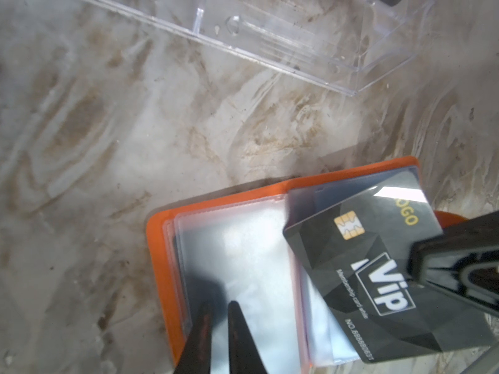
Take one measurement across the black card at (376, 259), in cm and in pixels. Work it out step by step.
Actual size ≈ 8.1 cm
Endpoints: (346, 199), (423, 354)
Size in pixels = √((423 - 346)² + (354 - 199)²) = 173 px
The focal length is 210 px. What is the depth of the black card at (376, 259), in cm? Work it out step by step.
Depth = focal length × actual size / size in pixels = 210 × 8.1 / 173 = 9.8 cm
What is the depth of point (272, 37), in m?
0.11
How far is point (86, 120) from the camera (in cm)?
8.4
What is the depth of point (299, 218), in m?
0.10
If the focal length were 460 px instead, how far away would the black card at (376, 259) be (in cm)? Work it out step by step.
Depth = focal length × actual size / size in pixels = 460 × 8.1 / 173 = 21.5 cm
